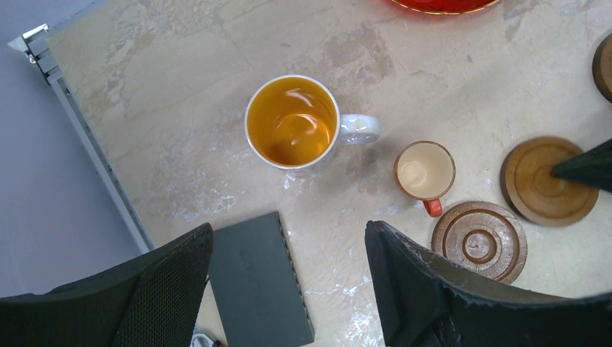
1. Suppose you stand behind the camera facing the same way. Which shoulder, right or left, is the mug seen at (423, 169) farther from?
left
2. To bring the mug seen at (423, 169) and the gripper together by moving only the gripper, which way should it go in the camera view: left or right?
right
